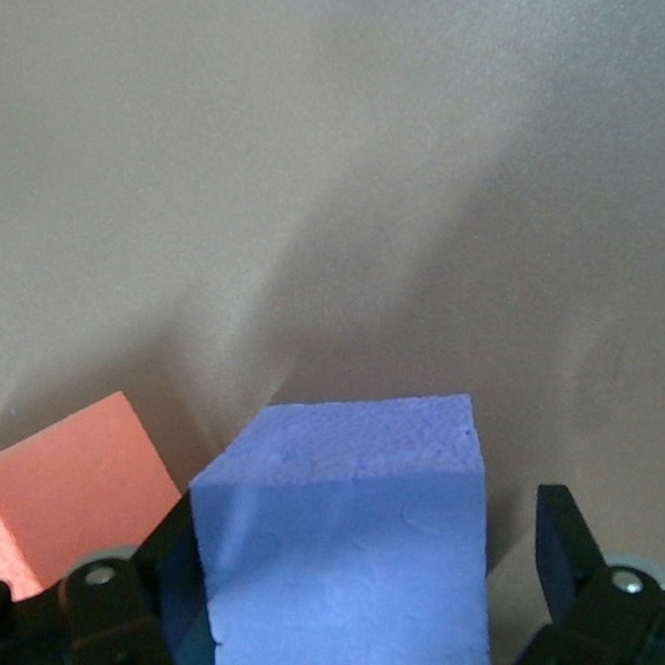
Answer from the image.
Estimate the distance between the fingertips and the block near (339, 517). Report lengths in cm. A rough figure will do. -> 4 cm
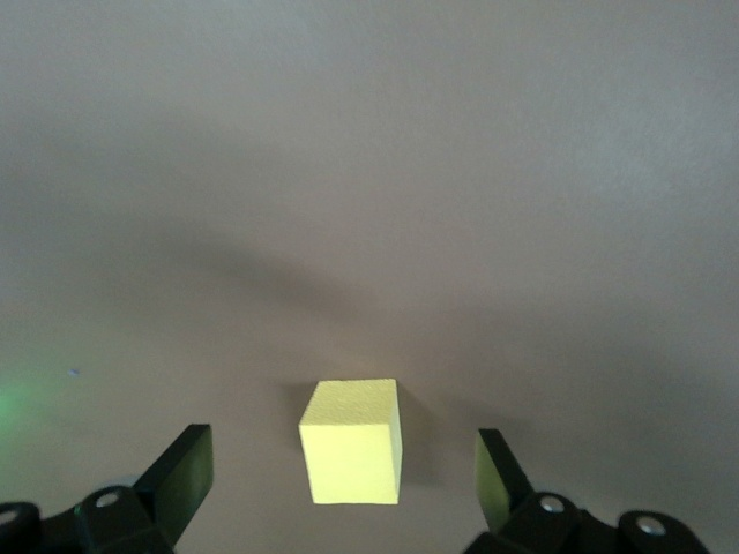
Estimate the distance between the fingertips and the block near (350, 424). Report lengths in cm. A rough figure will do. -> 12 cm
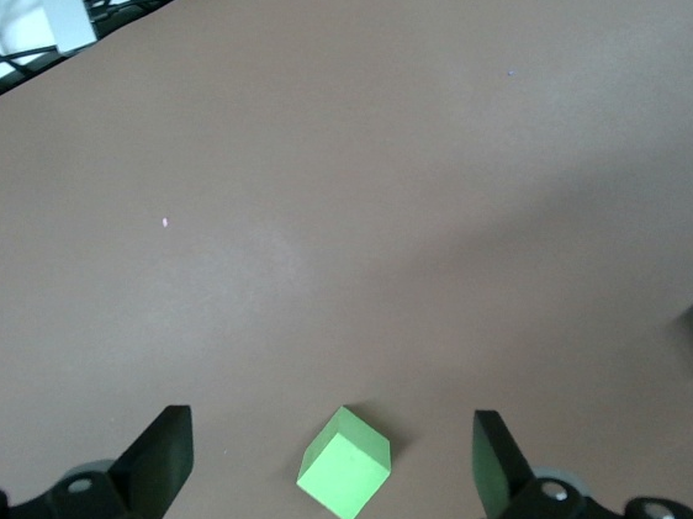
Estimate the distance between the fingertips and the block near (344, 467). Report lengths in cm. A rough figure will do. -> 28 cm
